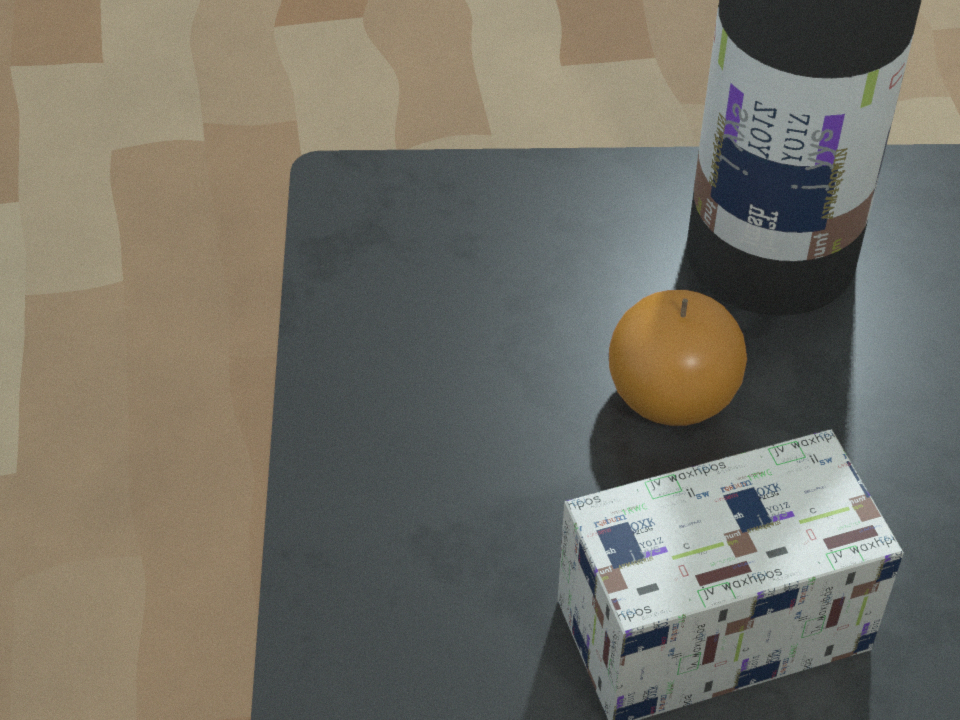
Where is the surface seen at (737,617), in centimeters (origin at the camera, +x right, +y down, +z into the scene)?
(10.2, 10.2, 69.7)

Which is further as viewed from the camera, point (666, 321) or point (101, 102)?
point (101, 102)

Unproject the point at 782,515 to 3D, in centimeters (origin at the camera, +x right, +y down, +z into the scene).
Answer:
(12.2, 6.3, 71.2)

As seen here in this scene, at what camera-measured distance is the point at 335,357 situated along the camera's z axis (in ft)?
2.838

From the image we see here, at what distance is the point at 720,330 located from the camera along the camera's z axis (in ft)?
2.638

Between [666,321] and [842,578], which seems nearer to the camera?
[842,578]

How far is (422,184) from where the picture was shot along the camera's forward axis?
94.4cm

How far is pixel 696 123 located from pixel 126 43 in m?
0.332

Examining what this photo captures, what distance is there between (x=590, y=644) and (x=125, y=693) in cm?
19.8

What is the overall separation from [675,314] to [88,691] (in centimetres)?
30.8

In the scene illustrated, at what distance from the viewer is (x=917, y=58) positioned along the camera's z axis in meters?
1.013

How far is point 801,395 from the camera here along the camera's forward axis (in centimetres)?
85.1

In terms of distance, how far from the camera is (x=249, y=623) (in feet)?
2.517

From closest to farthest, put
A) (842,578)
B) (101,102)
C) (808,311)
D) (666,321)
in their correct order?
(842,578)
(666,321)
(808,311)
(101,102)

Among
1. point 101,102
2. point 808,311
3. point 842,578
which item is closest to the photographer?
point 842,578

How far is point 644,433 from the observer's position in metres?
0.835

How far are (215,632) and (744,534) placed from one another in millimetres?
234

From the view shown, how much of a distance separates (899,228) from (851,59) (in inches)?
7.33

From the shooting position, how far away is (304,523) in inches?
31.53

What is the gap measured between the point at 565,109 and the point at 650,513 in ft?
1.112

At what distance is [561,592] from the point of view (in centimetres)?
76.3

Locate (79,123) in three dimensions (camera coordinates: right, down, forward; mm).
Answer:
(-222, -131, 975)

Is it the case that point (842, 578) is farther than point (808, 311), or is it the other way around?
point (808, 311)
